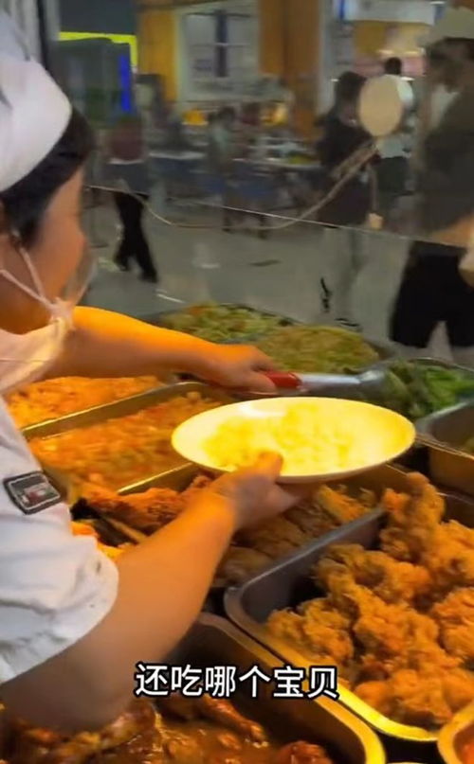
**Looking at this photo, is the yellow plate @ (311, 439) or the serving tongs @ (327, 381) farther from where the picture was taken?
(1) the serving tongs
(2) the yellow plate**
1

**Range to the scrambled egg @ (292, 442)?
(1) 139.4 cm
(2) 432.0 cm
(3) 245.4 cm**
1

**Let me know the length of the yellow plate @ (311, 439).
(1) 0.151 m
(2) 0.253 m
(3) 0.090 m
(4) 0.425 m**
2

